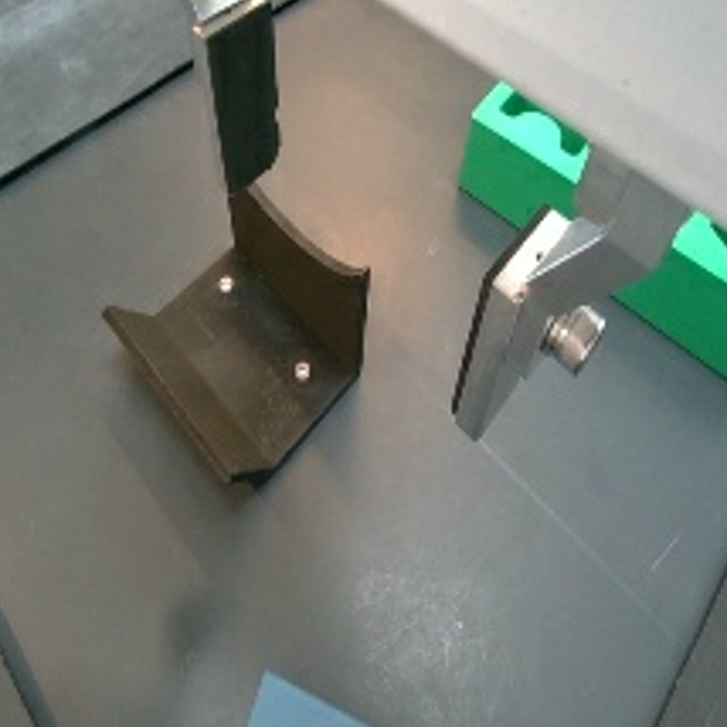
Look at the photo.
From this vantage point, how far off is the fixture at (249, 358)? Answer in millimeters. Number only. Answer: 336
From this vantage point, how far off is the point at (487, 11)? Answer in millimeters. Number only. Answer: 75
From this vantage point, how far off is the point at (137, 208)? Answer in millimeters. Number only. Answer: 397
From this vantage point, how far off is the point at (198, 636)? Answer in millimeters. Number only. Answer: 267
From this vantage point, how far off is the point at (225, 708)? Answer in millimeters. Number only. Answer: 253
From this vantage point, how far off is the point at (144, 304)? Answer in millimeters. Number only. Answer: 358
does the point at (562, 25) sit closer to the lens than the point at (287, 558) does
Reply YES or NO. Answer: YES
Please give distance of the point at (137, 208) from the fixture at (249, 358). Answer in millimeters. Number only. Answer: 147
